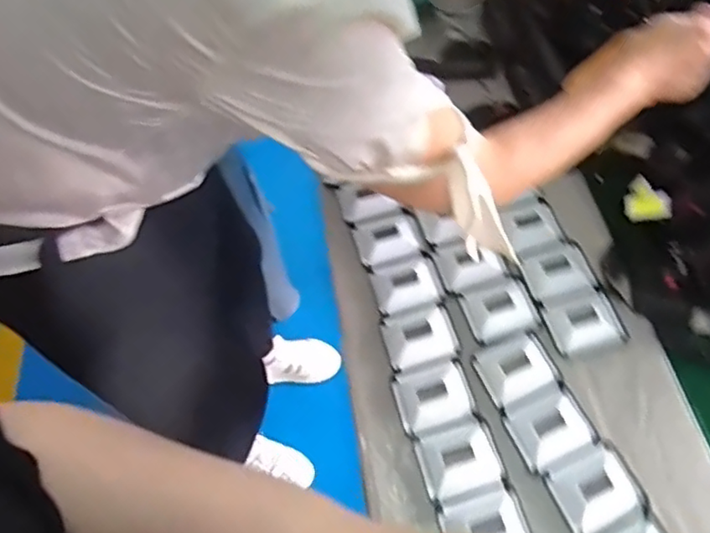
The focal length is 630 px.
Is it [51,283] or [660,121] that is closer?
[51,283]

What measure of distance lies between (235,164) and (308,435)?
64.1 cm

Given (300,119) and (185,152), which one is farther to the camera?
(185,152)

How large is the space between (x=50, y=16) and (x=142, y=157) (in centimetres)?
12.5

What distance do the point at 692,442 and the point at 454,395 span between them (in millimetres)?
230

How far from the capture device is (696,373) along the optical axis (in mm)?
685

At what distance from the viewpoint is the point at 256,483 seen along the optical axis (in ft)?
0.946

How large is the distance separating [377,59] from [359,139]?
2.56 inches

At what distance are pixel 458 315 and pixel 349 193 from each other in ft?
0.725

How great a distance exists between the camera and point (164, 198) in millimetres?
638

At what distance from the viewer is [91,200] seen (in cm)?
55.8

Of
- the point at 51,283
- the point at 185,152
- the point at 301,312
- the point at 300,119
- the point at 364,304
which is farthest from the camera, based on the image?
the point at 301,312

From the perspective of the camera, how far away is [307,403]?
1506mm

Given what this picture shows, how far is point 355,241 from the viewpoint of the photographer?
2.584 ft

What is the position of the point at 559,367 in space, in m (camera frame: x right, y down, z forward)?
(0.219, 0.108, 0.673)

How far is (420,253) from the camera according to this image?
2.528 feet

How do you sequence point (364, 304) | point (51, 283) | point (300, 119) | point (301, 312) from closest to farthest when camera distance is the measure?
1. point (300, 119)
2. point (51, 283)
3. point (364, 304)
4. point (301, 312)

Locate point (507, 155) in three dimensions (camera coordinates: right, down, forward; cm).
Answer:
(13.6, -9.9, 55.5)

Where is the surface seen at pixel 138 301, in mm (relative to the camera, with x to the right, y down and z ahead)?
(-272, 43, 816)

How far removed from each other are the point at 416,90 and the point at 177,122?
0.672 ft

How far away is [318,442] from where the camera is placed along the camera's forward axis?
1.500 m

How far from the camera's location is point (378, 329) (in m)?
0.725

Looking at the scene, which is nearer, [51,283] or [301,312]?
[51,283]
